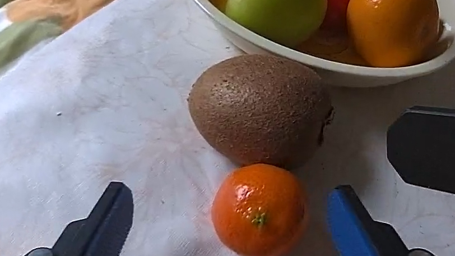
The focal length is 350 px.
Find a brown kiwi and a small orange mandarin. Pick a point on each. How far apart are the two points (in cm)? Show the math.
Brown kiwi: pixel (260, 117), depth ≈ 13.1 cm
Small orange mandarin: pixel (260, 211), depth ≈ 11.2 cm
Offset in the image plane ≈ 3.1 cm
Depth offset = 13.1 - 11.2 = 1.9 cm
Total distance = √(offset in the image plane² + depth offset²) = √(3.1² + 1.9²) = 3.6 cm
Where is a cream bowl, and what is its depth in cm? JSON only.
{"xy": [452, 42], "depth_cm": 17.2}
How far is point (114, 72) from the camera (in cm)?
18.4
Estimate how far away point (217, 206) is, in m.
0.120
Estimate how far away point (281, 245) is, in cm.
11.2
